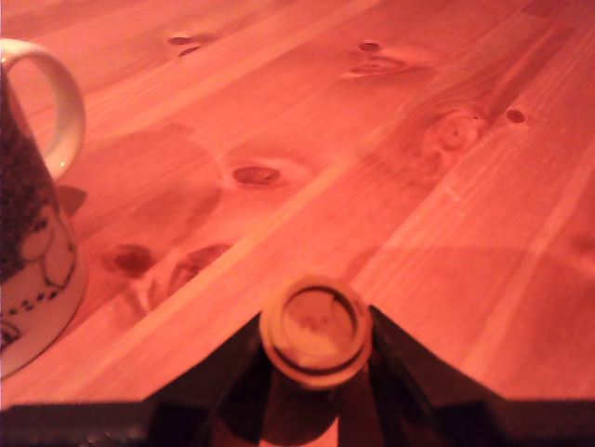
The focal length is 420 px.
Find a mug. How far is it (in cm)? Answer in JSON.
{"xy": [42, 264], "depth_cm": 12.3}
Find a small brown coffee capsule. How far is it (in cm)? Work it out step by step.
Location: (314, 321)
Edges: (293, 283), (342, 382)
Size in pixels = √((342 - 293)² + (382 - 283)²) = 110 px
Real size ≈ 2.8 cm
Depth = focal length × real size / size in pixels = 420 × 2.8 / 110 = 10.7 cm
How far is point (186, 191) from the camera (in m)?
0.190
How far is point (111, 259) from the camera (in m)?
0.163
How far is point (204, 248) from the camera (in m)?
0.168
